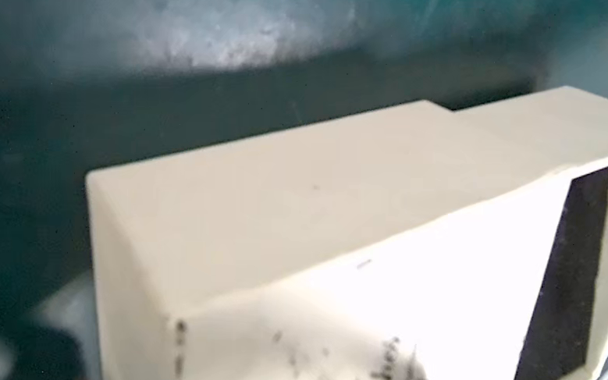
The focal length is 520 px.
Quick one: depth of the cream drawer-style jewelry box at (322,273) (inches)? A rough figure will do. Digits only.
3

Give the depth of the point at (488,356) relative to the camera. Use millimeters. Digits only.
112

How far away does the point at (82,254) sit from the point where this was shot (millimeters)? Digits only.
91

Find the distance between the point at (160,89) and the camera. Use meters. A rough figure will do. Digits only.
0.09

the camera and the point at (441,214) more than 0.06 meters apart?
yep

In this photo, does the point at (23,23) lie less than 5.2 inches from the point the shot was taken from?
yep

